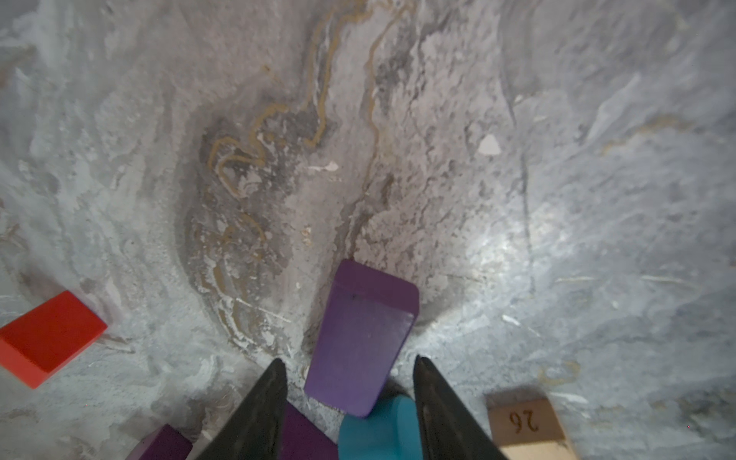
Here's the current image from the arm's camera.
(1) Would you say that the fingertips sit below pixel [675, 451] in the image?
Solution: No.
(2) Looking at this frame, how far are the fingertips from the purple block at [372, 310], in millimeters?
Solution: Roughly 27 millimeters.
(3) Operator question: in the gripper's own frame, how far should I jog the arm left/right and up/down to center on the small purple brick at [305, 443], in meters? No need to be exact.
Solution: Left: 0.03 meters, down: 0.07 meters.
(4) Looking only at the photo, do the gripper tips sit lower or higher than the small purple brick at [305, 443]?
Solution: Higher.
